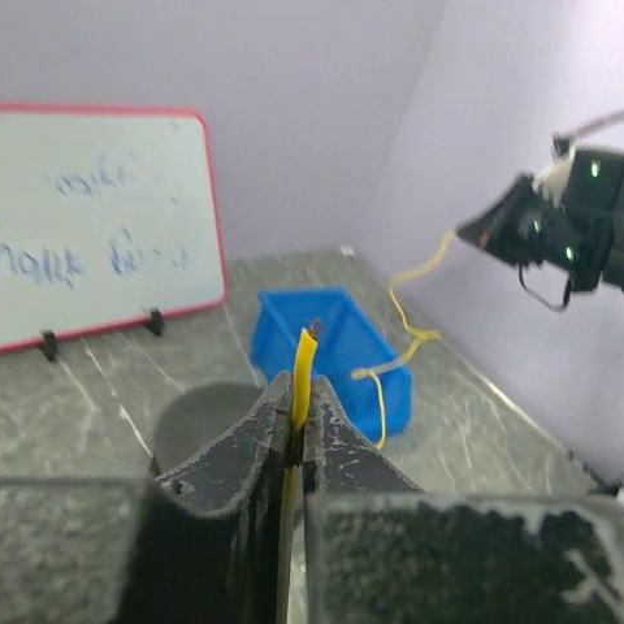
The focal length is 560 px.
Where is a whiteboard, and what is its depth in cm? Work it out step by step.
Pixel: (48, 200)
Edge pixels: (31, 106), (78, 335)
Size in the image = √((78 − 31)² + (335 − 106)²) = 234 px
Real size ≈ 30.2 cm
Depth = focal length × real size ÷ size in the image = 560 × 30.2 ÷ 234 = 72.3 cm
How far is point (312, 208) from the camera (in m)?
1.13
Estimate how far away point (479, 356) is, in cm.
109.2
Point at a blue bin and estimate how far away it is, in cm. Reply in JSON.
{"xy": [355, 347], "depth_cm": 87.0}
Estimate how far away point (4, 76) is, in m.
0.67
